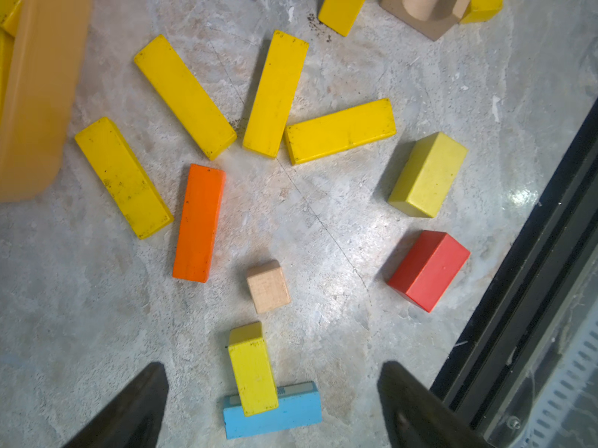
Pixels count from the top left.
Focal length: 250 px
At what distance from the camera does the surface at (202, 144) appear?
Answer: About 19.4cm
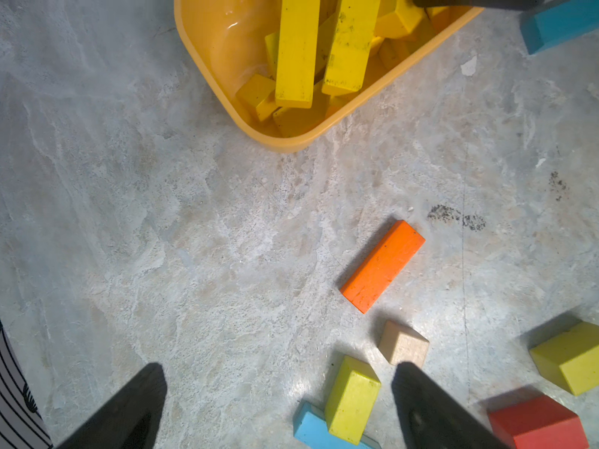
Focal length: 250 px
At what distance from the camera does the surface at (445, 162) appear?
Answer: About 26.3cm
